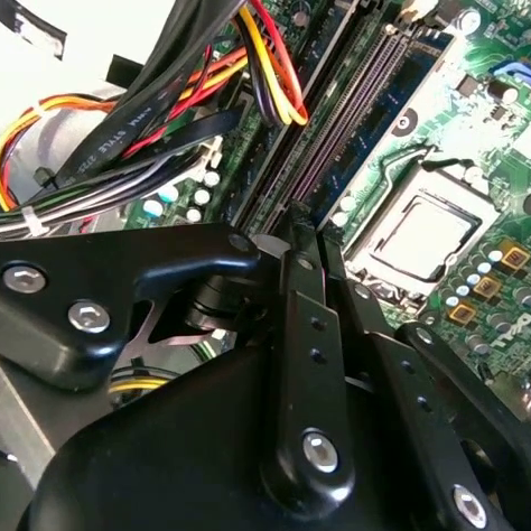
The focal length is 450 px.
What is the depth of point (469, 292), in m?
0.215
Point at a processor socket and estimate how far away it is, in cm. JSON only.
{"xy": [435, 217], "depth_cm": 18.9}
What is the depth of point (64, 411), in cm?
6.5
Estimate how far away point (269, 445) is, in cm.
6.5
